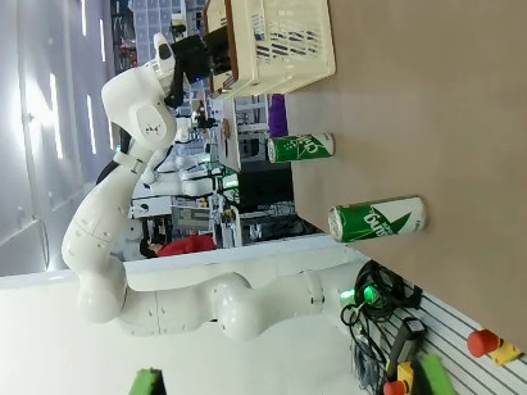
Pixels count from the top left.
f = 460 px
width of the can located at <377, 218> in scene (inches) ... 1.9
